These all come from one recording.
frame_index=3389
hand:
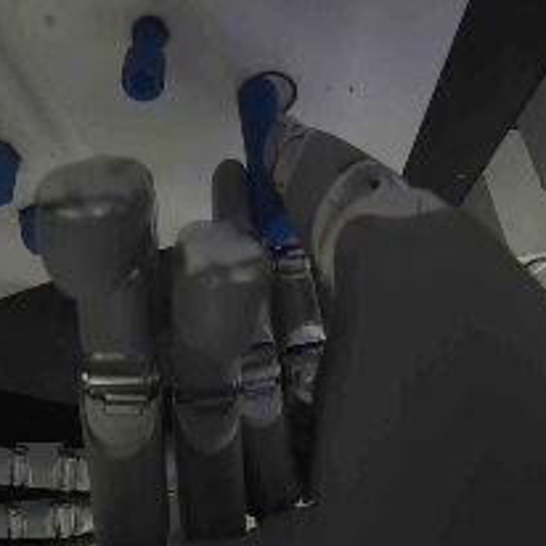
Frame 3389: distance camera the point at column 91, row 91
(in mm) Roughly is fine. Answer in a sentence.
From where the picture was taken, the point at column 91, row 91 is about 121 mm away.

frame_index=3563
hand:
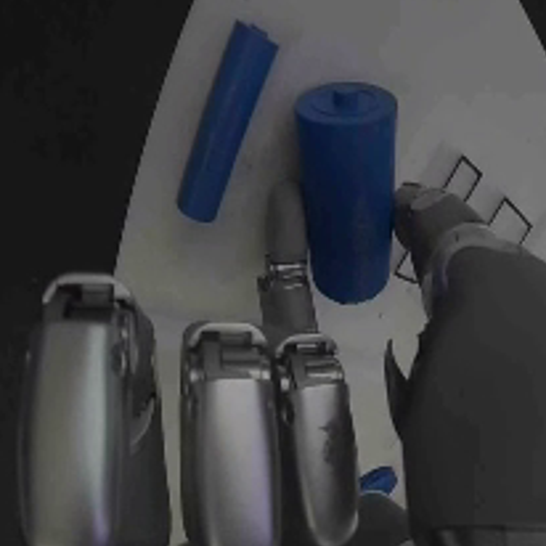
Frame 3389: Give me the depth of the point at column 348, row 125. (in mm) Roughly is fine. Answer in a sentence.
Measured from the camera, the point at column 348, row 125 is 168 mm away.

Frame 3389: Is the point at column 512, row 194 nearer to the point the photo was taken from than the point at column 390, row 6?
No.

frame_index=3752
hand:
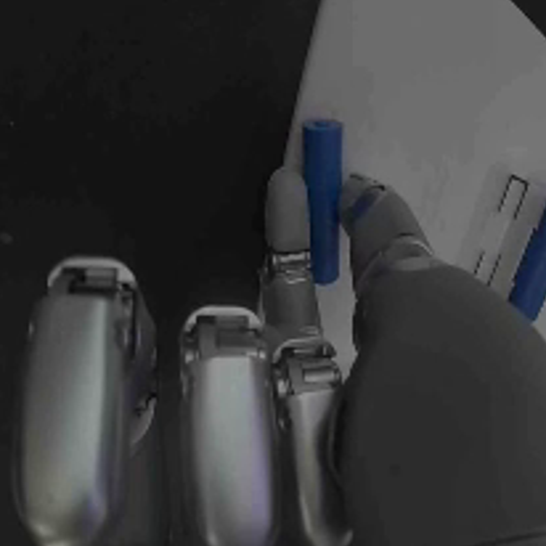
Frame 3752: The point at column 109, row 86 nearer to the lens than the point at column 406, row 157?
Yes.

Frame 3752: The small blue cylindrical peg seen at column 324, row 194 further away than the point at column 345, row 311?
No.

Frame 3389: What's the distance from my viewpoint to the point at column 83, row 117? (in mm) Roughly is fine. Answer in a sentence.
From the look of it, the point at column 83, row 117 is 130 mm from the camera.

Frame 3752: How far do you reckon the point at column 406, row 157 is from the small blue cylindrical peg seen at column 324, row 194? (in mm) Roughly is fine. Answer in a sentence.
The vector from the point at column 406, row 157 to the small blue cylindrical peg seen at column 324, row 194 has a length of 44 mm.

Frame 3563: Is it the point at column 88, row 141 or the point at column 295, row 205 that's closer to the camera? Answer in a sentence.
Between the point at column 88, row 141 and the point at column 295, row 205, the one that comes first in depth is the point at column 88, row 141.

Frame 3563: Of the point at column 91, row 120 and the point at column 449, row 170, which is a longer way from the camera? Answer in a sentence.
Between the point at column 91, row 120 and the point at column 449, row 170, the more distant from the lens is the point at column 449, row 170.

